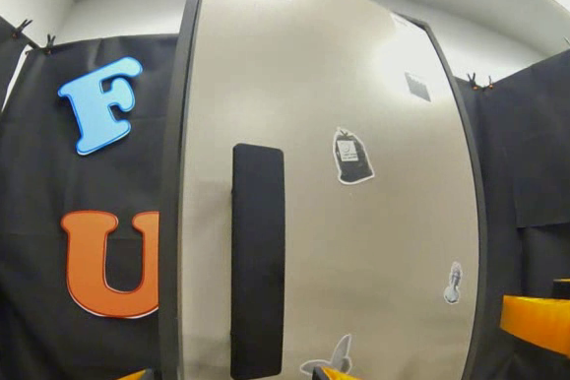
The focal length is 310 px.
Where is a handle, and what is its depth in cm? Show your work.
Location: (257, 255)
Edges: (231, 262), (284, 262)
Size in pixels = 284 − 231 = 53 px
True size ≈ 4.2 cm
Depth = focal length × true size ÷ size in pixels = 310 × 4.2 ÷ 53 = 24.6 cm
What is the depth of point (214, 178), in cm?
24.5
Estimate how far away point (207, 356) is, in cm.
23.6
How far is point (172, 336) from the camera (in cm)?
23.2
